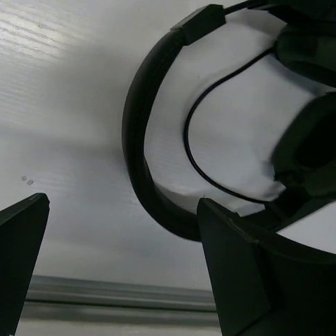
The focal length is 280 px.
### how far is the headband near (140,139) away from the gripper tips
(Unit: metres)
0.041 m

### Does reaching the earcups near (317,150) mean moving the hand left or right?
right

